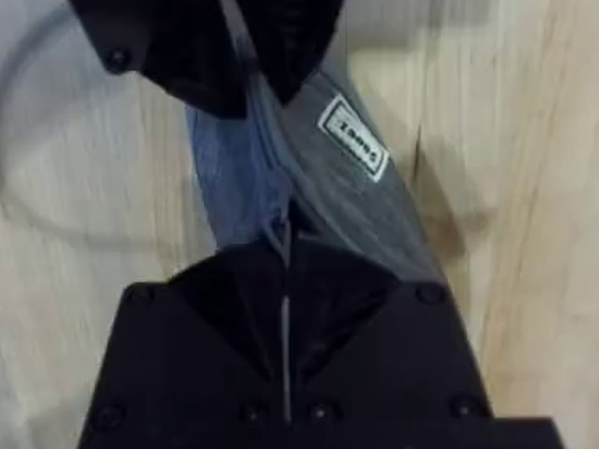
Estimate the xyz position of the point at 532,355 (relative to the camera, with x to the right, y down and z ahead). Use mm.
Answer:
(140, 79, 362)

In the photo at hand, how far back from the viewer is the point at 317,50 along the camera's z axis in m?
0.200

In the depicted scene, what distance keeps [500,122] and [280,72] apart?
0.141m

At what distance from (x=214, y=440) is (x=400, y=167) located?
214 mm

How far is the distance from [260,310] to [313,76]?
0.111 m

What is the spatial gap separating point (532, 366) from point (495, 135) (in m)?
0.153

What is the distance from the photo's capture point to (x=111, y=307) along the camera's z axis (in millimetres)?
322

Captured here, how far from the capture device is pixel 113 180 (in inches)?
11.50

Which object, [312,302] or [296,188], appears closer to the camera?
[312,302]

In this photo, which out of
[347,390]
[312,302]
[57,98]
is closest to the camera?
[347,390]

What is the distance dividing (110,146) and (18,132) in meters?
0.043

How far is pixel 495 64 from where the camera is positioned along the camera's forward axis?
28.5 centimetres

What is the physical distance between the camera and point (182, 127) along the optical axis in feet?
0.933

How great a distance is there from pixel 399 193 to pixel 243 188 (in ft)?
0.199

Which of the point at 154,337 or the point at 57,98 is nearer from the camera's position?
the point at 154,337

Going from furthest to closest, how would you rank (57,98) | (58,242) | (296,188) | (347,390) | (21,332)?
(21,332) > (58,242) > (57,98) > (296,188) > (347,390)

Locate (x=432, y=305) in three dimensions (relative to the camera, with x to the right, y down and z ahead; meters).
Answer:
(0.036, 0.022, 0.163)

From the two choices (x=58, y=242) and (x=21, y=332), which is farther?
(x=21, y=332)

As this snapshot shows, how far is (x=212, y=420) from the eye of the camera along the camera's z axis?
125mm

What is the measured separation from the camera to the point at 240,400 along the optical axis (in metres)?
0.131

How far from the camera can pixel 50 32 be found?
260 mm

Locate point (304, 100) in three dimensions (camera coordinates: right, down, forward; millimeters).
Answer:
(2, -49, 230)

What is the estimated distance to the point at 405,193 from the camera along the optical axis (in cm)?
23.3
